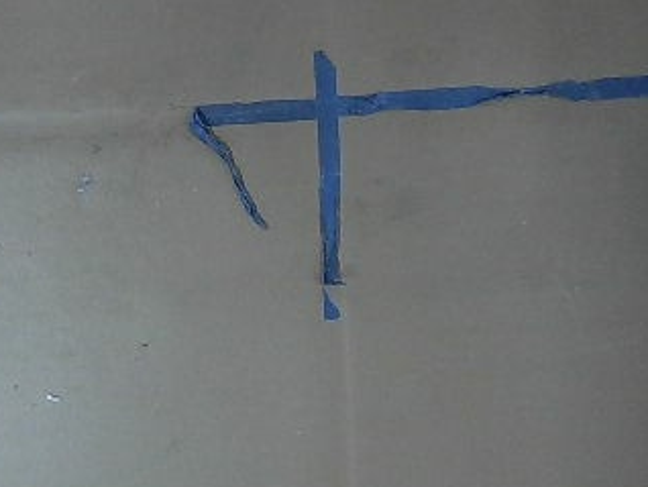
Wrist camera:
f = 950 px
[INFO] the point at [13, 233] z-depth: 0.448 metres.
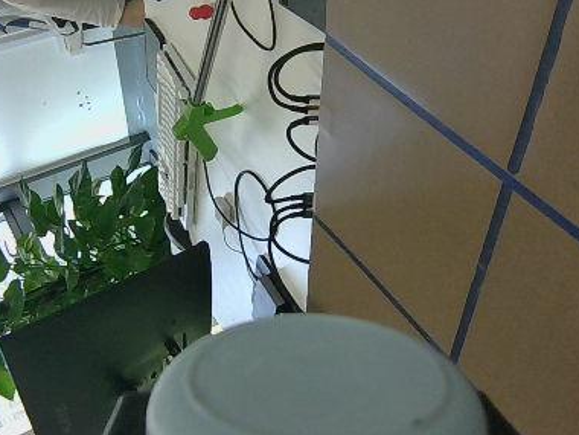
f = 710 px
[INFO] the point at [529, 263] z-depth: 0.555 metres.
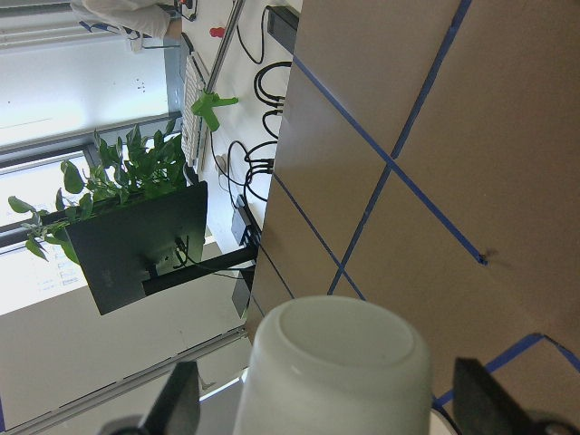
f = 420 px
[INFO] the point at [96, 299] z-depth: 1.130 metres.
